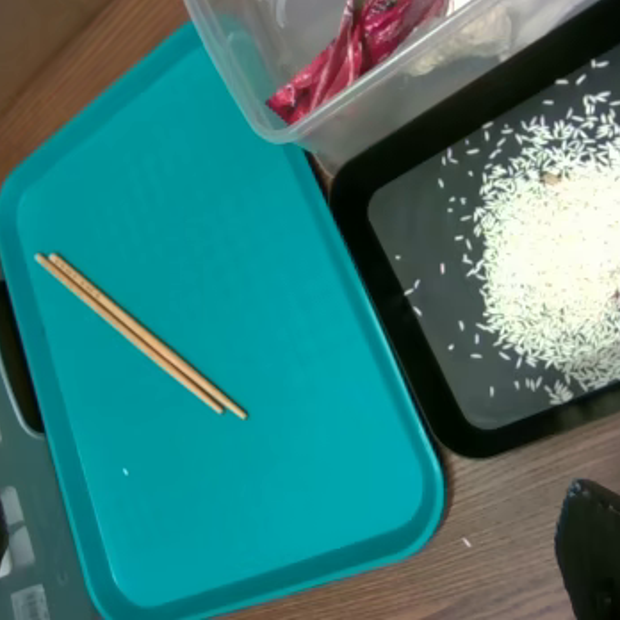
Operator: how far do the fingers have to go forward to get to the teal tray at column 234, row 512
Answer in inches.
Robot: 9.4 inches more.
Operator: what's the in-plane offset to the red wrapper from the tool tip's line
Answer in inches.
Robot: Roughly 1.8 inches to the right and 2.6 inches up.
Operator: Can you confirm the teal tray lies to the right of the end effector?
Robot: No
Operator: vertical distance from gripper axis to the teal tray (gripper frame)? Answer in inches.
Robot: I'd say 9.4 inches down.
Operator: What's the remaining forward stroke to the red wrapper? Answer in inches.
Robot: The red wrapper: 11.1 inches.
